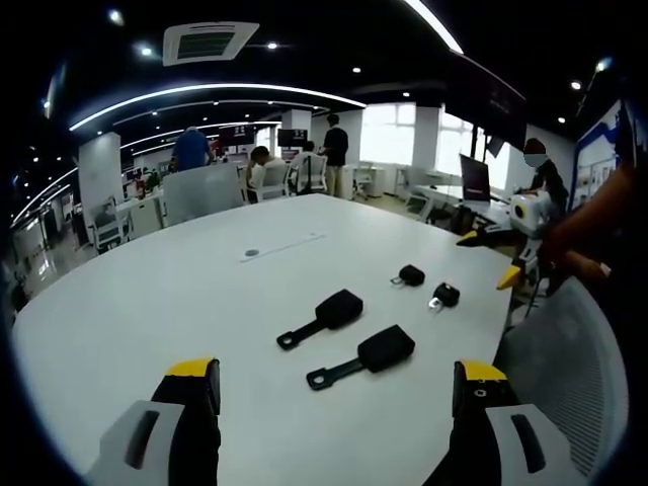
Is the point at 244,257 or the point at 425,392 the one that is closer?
the point at 425,392

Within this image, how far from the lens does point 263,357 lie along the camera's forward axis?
0.907 feet

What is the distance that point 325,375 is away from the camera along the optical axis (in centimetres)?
25.5

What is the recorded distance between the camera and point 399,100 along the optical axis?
3922 millimetres

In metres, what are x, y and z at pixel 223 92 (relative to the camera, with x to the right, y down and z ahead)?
(-2.535, -3.816, 3.304)

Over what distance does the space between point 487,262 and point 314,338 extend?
58.7 cm

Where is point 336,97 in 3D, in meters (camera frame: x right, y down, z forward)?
(0.075, -4.005, 4.222)

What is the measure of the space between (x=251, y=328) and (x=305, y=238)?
1.271ft

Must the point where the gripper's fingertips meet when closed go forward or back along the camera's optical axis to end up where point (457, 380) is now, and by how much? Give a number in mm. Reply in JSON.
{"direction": "back", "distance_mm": 33}

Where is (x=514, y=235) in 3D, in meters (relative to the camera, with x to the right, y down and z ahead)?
(0.338, -0.044, 0.292)

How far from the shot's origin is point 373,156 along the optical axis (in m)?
4.991

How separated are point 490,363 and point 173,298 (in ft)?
2.049

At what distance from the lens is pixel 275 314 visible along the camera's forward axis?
361mm

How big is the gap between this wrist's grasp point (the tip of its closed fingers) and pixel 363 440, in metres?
0.160

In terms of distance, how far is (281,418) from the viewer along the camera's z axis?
196mm

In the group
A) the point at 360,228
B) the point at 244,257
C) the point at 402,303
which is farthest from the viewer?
the point at 360,228

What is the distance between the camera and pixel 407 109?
391.0cm

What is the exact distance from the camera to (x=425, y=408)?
205 millimetres

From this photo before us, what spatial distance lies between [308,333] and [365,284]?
18.2 cm

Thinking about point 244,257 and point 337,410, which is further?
point 244,257

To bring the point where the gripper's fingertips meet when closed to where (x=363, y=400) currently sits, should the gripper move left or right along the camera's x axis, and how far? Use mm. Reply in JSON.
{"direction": "right", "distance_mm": 34}

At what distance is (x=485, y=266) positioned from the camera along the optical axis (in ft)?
1.760

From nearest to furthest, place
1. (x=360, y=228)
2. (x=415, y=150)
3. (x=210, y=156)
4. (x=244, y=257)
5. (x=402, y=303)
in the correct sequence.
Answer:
(x=402, y=303) < (x=244, y=257) < (x=360, y=228) < (x=210, y=156) < (x=415, y=150)

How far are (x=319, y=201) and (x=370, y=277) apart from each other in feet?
2.417

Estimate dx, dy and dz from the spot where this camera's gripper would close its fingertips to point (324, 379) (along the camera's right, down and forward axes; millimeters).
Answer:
(-15, 99, 133)

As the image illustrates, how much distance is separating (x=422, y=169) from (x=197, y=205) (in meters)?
2.764
